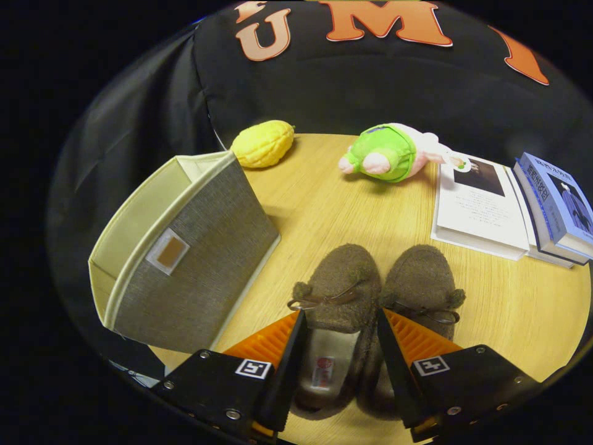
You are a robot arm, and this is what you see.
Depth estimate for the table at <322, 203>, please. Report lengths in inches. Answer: around 13.7 in
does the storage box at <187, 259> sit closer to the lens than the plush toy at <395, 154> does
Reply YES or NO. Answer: YES
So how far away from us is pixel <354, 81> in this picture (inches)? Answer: around 16.7 in
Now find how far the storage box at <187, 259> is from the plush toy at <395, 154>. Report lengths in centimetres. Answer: around 29.3 cm
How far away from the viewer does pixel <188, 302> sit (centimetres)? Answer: around 17.3 cm
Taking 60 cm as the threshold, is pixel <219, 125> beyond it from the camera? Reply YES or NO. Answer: YES
